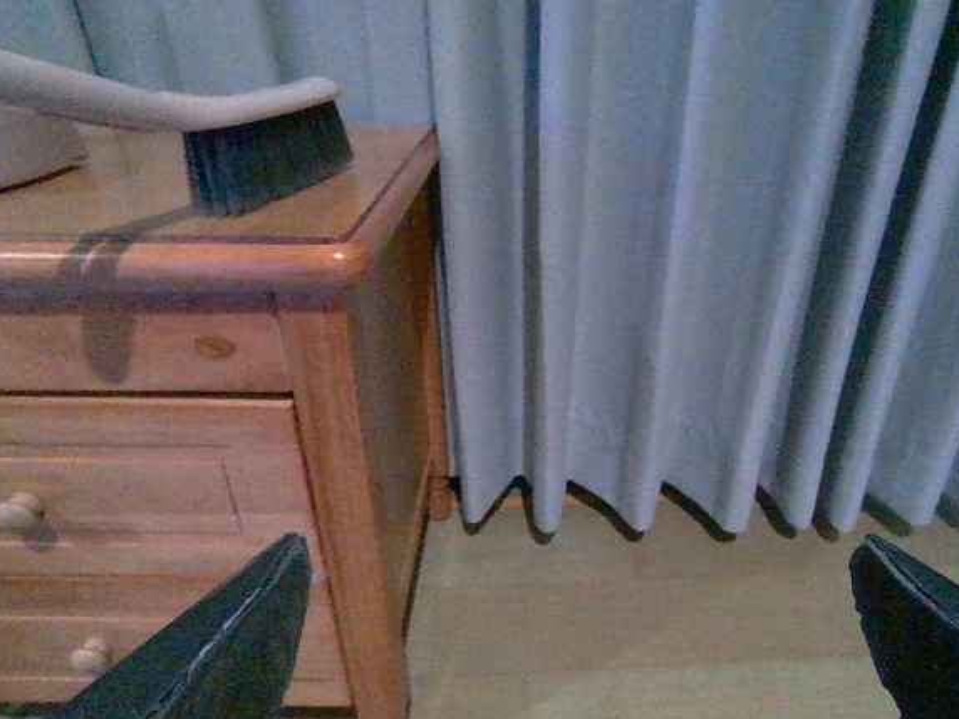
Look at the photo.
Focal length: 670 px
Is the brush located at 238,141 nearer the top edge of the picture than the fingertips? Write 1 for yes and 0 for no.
1

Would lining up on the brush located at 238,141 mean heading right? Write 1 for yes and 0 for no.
0

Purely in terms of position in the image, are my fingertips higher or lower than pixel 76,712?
higher

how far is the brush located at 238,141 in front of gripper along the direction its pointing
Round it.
35 cm

